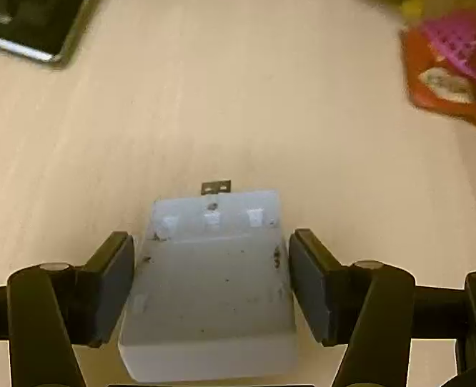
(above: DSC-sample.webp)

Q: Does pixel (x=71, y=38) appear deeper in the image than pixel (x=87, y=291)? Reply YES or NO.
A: YES
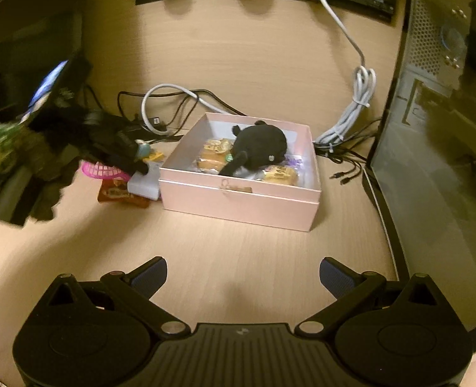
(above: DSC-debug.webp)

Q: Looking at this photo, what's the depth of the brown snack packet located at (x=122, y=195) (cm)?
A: I'd estimate 32 cm.
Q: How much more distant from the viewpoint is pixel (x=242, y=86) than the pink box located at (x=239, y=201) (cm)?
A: I'd say 14 cm.
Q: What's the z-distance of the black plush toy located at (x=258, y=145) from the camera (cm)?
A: The black plush toy located at (x=258, y=145) sits about 37 cm away.
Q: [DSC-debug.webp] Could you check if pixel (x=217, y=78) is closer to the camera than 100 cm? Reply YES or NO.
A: YES
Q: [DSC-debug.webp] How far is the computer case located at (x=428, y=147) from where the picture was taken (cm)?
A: About 21 cm.
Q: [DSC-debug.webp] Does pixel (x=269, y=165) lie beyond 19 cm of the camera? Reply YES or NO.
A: YES
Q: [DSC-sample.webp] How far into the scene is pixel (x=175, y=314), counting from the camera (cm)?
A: I'd say 13 cm.
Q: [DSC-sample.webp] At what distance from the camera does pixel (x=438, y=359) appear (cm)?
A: Pixel (x=438, y=359) sits about 24 cm away.
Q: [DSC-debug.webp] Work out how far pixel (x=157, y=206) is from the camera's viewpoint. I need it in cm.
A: Approximately 33 cm.
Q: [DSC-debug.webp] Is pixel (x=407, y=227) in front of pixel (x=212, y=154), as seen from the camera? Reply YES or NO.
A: YES
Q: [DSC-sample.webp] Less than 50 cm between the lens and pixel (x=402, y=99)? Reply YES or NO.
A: YES
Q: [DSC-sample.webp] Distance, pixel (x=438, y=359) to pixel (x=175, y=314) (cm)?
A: approx 16 cm
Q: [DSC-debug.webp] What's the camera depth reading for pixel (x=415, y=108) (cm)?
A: About 24 cm.
